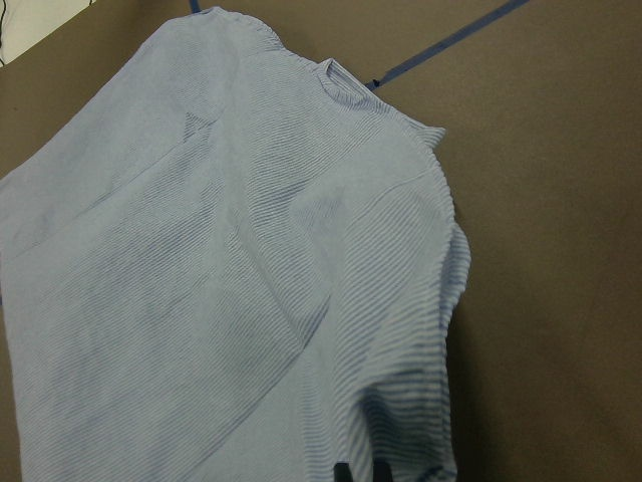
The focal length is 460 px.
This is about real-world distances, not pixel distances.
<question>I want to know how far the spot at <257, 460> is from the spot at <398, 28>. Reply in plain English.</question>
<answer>roughly 33.5 centimeters</answer>
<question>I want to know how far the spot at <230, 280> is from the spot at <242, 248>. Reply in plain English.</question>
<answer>roughly 2.4 centimeters</answer>
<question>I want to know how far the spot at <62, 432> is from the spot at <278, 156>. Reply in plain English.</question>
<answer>roughly 25.0 centimeters</answer>
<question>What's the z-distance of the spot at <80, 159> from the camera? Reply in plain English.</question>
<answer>It's 47.8 centimeters away.</answer>
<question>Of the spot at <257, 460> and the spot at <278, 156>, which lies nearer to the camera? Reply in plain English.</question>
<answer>The spot at <257, 460> is closest.</answer>
